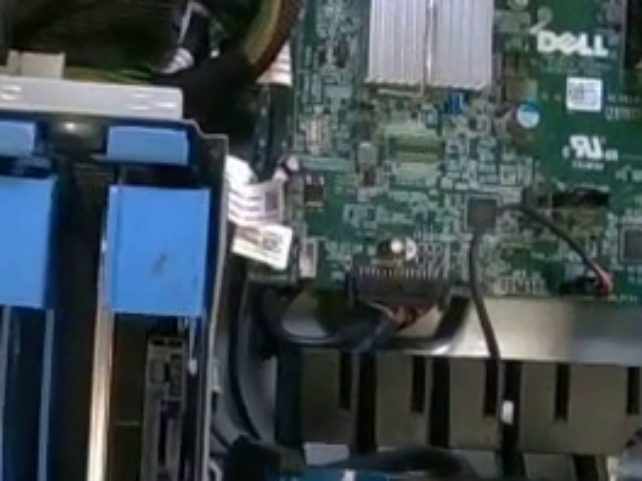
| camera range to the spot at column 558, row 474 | 276 mm |
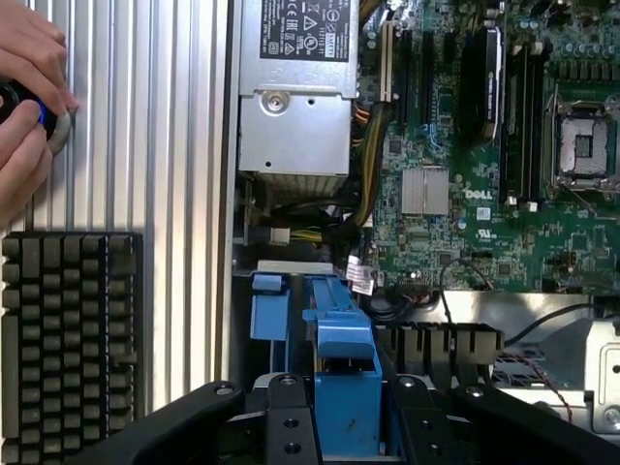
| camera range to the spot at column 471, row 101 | 324 mm |
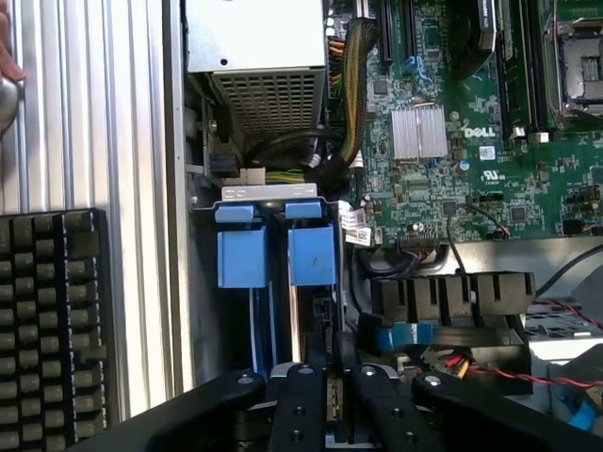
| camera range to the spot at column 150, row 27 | 344 mm |
